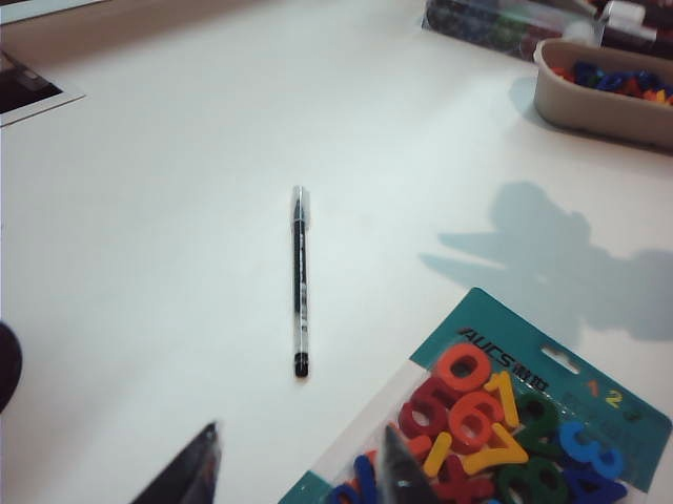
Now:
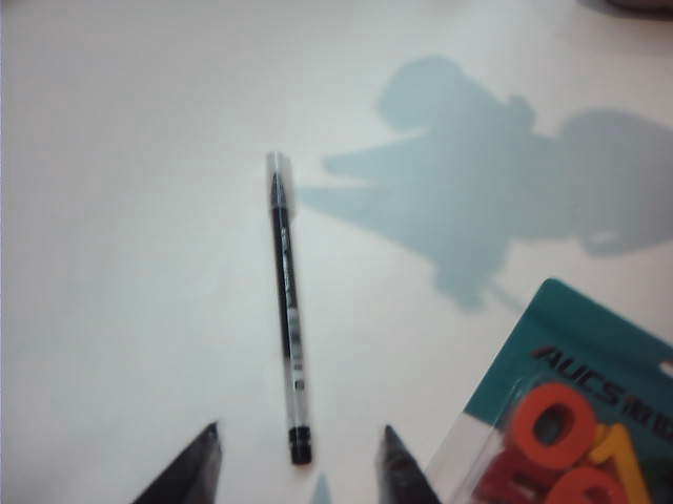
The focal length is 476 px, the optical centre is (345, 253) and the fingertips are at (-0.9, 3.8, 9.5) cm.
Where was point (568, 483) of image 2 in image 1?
[468, 399]
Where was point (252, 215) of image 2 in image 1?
[276, 225]
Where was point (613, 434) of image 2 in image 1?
[500, 376]
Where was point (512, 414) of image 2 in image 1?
[438, 358]
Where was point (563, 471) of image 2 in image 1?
[465, 392]
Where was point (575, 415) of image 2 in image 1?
[478, 363]
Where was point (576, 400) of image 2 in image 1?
[480, 356]
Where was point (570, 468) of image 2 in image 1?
[470, 391]
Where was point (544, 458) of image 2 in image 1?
[454, 383]
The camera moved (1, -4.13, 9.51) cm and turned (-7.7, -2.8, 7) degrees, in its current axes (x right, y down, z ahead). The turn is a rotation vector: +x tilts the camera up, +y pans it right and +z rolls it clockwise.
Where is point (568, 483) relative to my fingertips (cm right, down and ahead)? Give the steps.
In image 1: (468, 399)
Lens distortion: small
Corrected for the turn = (468, 399) rotated by (7.7, 2.8, -7) degrees = (502, 316)
Disparity in y = 316 - 483 = -167 px
Pixels from centre = 316 - 253 = 63 px
Depth = (focal length * move down - pixels from centre * move ahead) / disparity = (476 * (-4.13) - 63 * 9.51) / (-167) = (-1965.88 - 599.13) / (-167) = -2565.01 / (-167) = 15.4 cm
Right of the camera = (x - centre x) * depth / focal length = (568 - 345) * 15.4 / 476 = 7.2 cm
Down from the camera = (y - centre y) * depth / focal length = (483 - 253) * 15.4 / 476 = 7.4 cm
Offset = (right, down, depth) - fingertips = (7.2, 7.4, 15.4) - (-0.9, 3.8, 9.5) = (8.1, 3.6, 5.9) cm
Is that point where the fingertips would close? no
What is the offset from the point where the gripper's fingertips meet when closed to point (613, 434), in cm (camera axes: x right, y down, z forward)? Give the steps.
In image 1: (500, 376)
Lens distortion: small
Corrected for the turn = (500, 376) rotated by (7.7, 2.8, -7) degrees = (532, 290)
Disparity in y = 290 - 434 = -144 px
Pixels from centre = 290 - 253 = 37 px
Depth = (focal length * move down - pixels from centre * move ahead) / disparity = (476 * (-4.13) - 37 * 9.51) / (-144) = (-1965.88 - 351.87) / (-144) = -2317.75 / (-144) = 16.1 cm
Right of the camera = (x - centre x) * depth / focal length = (613 - 345) * 16.1 / 476 = 9.1 cm
Down from the camera = (y - centre y) * depth / focal length = (434 - 253) * 16.1 / 476 = 6.1 cm
Offset = (right, down, depth) - fingertips = (9.1, 6.1, 16.1) - (-0.9, 3.8, 9.5) = (10.0, 2.3, 6.6) cm
Is that point where the fingertips would close? no
